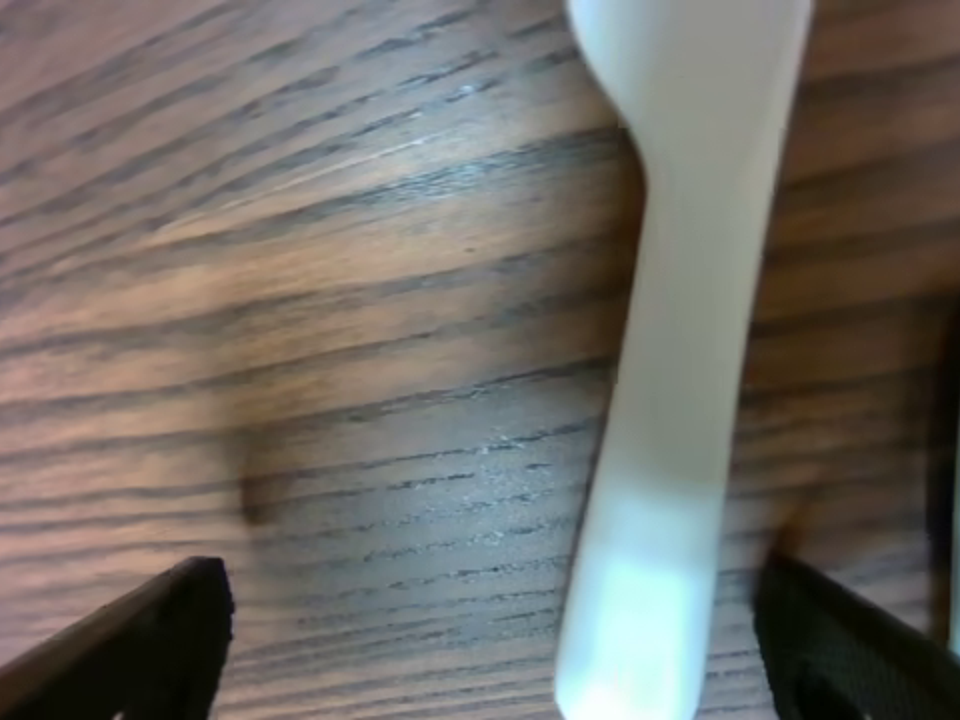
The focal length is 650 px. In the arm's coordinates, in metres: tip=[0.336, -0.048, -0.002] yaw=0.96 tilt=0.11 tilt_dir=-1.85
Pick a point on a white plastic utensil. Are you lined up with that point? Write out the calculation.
White plastic utensil: pixel (693, 59)
Spot straight below the gripper: (488, 558)
Offset right in the picture ≈ 0.021 m
Offset up in the picture ≈ 0.071 m
Picture right, in the arm's axes = (cos(yaw), sin(yaw)) = (cos(0.96), sin(0.96)) = (0.574, 0.819)
Picture up, in the arm's axes = (-sin(yaw), cos(yaw)) = (-0.819, 0.574)
Move = offset right * picture right + offset up * picture up = 0.021 * (0.574, 0.819) + 0.071 * (-0.819, 0.574) = (-0.046, 0.058) m
Target = tip + move = (0.336, -0.048) + (-0.046, 0.058) = (0.290, 0.010) m
Distance to move = sqrt((-0.046)^2 + 0.058^2) = 0.074 m
Lined up (within 0.02 m)? 0.074 >= 0.02, so no
